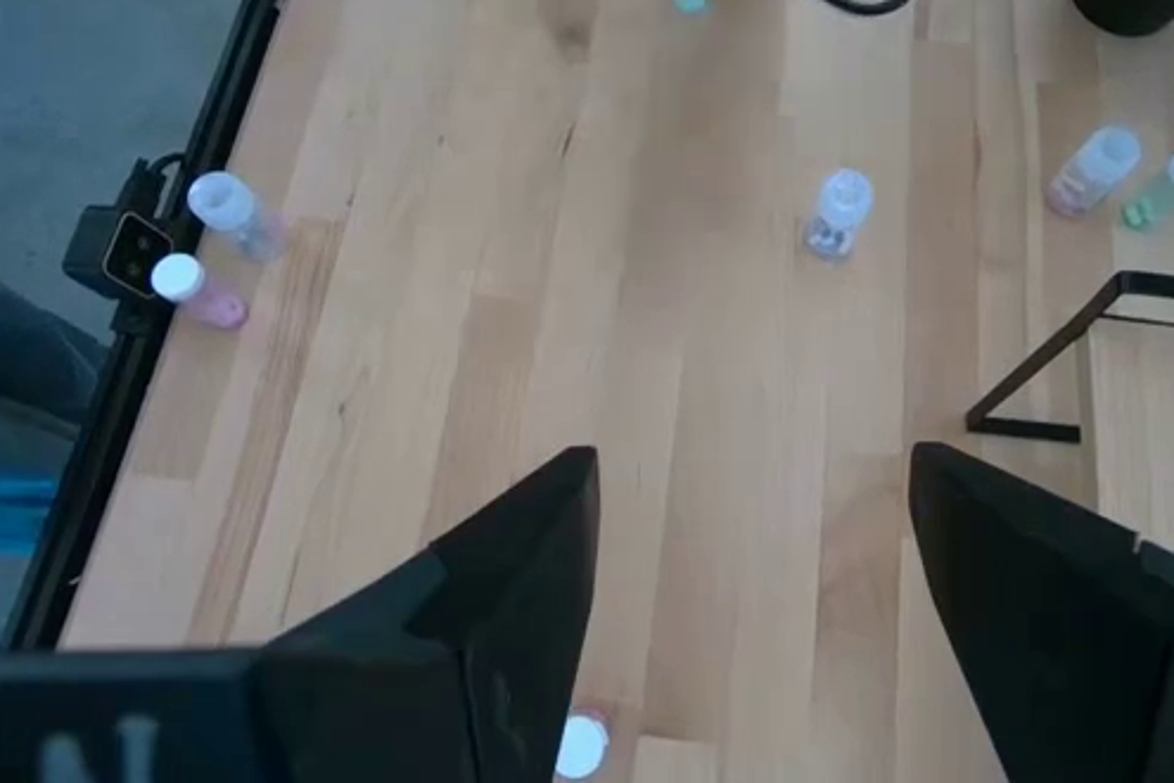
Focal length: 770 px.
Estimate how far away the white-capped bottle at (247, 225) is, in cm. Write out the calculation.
Real span ≈ 6.7 cm
Edge pixels: (199, 177), (276, 255)
Apparent span = sqrt((276 - 199)^2 + (255 - 177)^2) = 110 px
Distance = focal length * real span / apparent span = 770 * 6.7 / 110 = 46.9 cm
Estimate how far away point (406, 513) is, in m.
0.454
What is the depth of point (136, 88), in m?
1.502
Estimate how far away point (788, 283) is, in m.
0.509
